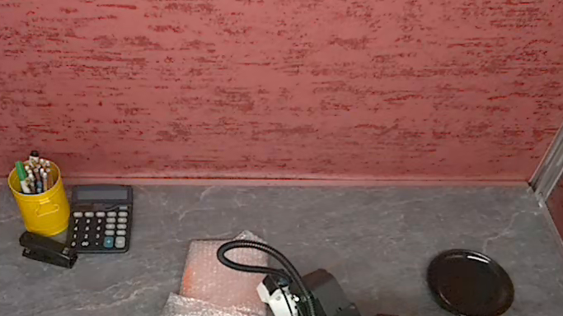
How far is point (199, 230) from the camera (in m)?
1.161
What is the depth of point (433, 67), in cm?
104.9
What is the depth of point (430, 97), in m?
1.101
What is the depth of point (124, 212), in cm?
115.6
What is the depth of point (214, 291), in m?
1.021
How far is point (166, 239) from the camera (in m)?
1.145
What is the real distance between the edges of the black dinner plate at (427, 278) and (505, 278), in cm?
14.0
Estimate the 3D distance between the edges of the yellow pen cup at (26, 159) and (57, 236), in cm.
18.4
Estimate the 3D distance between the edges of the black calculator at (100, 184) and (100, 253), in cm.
14.9
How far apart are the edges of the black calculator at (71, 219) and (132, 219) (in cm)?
11.7
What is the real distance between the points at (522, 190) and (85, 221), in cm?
88.9
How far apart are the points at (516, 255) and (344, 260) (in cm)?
32.9
